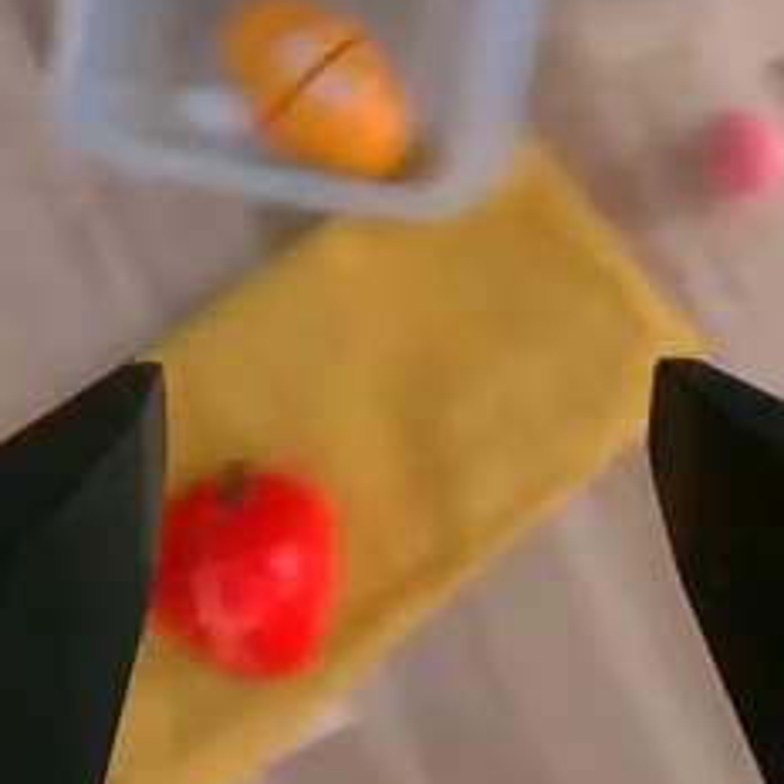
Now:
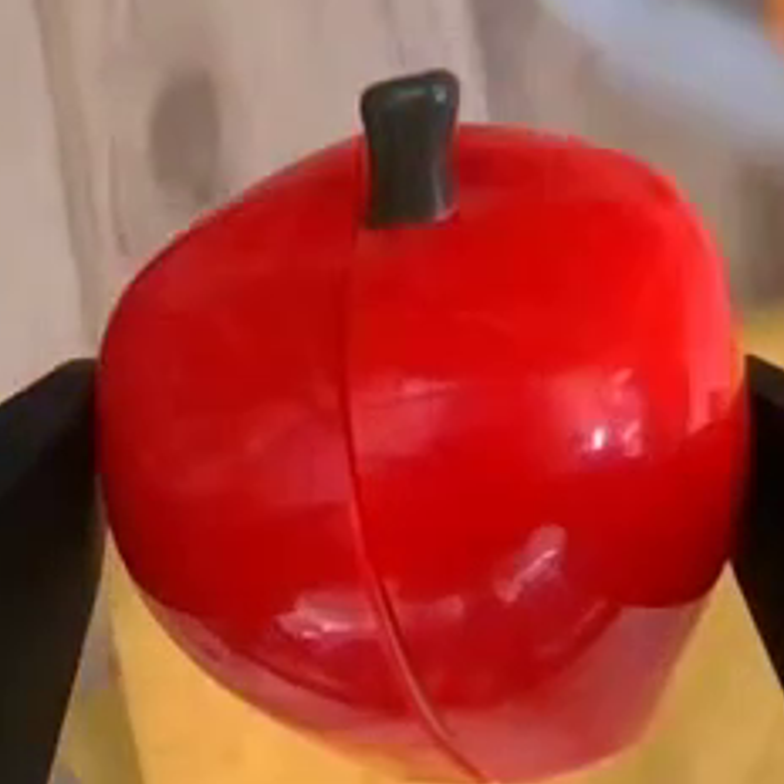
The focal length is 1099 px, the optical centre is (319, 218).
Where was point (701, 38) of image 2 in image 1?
[204, 113]
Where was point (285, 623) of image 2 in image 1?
moved
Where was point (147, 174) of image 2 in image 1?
out of view
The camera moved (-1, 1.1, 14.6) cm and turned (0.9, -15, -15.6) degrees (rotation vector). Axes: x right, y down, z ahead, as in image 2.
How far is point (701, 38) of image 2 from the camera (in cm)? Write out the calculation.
In image 1: (204, 113)
Lens distortion: small
With the camera's turn undone = (204, 113) rotated by (-0.9, 15, 15.6) degrees = (521, 141)
Disparity in x = 521 - 701 = -180 px
Pixels from centre = 521 - 319 = 202 px
Depth = (focal length × move right - pixels from centre × move ahead) / disparity = (1099 × (-1) - 202 × 14.6) / (-180) = (-1099 - 2949.2) / (-180) = -4048.2 / (-180) = 22.5 cm
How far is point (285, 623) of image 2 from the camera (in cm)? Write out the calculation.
In image 1: it moved, so can't triangulate
Depth by eye ≈ 8.4 cm
